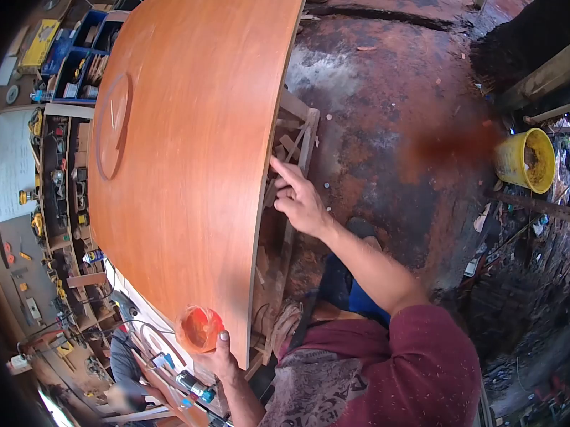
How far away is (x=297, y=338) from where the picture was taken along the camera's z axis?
42.5cm

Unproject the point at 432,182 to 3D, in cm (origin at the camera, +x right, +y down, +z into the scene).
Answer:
(78.9, -16.7, 98.0)

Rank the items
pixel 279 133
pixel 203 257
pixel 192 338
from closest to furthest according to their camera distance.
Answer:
pixel 192 338
pixel 203 257
pixel 279 133

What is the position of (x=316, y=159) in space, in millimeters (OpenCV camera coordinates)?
(181, -312, 1230)

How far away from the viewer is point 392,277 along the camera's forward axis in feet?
1.155

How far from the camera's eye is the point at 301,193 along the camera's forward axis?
360 millimetres

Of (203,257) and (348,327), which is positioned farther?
(203,257)

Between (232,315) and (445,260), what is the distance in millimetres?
1211

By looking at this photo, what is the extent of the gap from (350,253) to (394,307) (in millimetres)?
144

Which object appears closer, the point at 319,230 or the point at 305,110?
the point at 319,230

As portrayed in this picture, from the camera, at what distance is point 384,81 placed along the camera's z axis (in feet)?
3.225

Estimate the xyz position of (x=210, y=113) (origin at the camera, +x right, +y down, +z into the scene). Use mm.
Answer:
(-159, -205, 405)

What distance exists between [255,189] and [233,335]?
1.257 feet

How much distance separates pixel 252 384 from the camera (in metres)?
1.616

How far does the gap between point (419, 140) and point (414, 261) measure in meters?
0.716

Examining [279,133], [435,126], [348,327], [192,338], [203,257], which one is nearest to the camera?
[192,338]

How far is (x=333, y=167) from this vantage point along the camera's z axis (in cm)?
119.8

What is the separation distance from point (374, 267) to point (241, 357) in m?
0.439

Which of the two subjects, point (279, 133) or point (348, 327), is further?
point (279, 133)

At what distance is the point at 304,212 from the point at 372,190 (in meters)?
0.910

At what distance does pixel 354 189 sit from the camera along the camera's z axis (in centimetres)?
117.7

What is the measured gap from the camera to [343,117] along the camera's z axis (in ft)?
3.655

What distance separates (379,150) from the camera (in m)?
1.079
